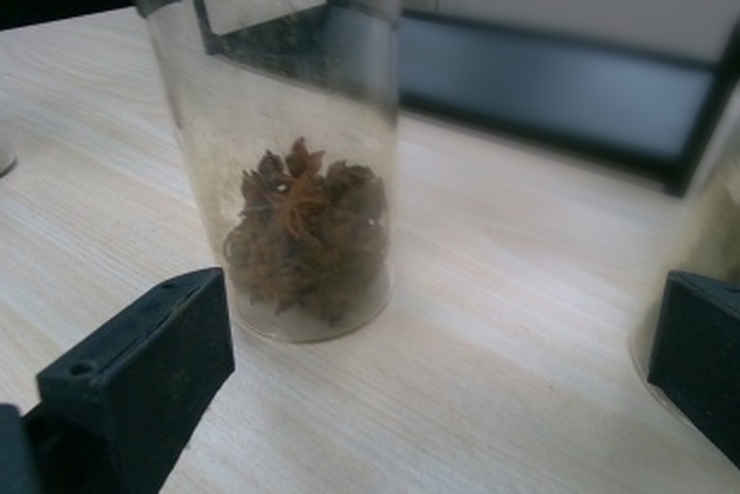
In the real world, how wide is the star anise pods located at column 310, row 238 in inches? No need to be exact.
2 inches
